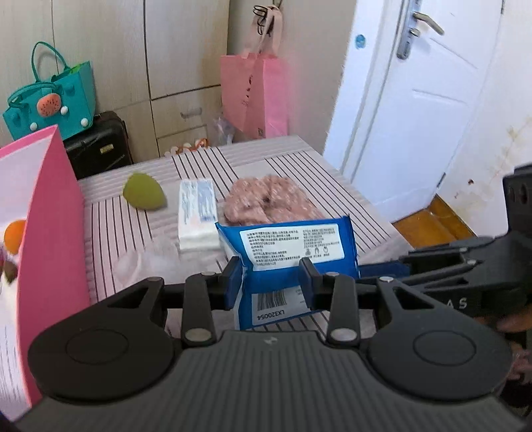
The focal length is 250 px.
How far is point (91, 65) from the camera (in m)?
0.608
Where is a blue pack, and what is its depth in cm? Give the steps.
Pixel: (270, 251)
Edge pixels: (284, 223), (301, 315)
Apparent size = sqrt((301 - 284)^2 + (315 - 223)^2) = 94 px
Real size: about 6.8 cm
Depth = focal length * real size / apparent size = 250 * 6.8 / 94 = 18.1 cm
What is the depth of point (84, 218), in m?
0.242
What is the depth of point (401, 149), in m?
0.778
